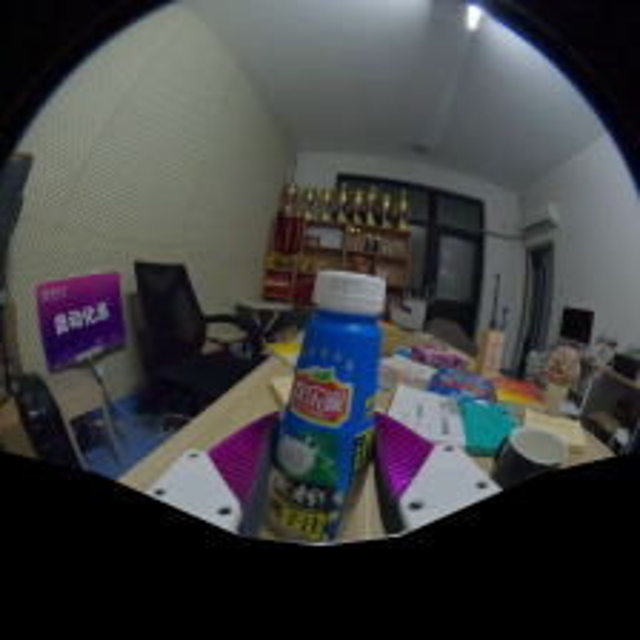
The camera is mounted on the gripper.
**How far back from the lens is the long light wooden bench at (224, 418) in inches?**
14.4 inches.

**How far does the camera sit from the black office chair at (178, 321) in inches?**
49.4 inches.

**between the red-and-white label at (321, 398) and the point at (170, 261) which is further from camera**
The point at (170, 261).

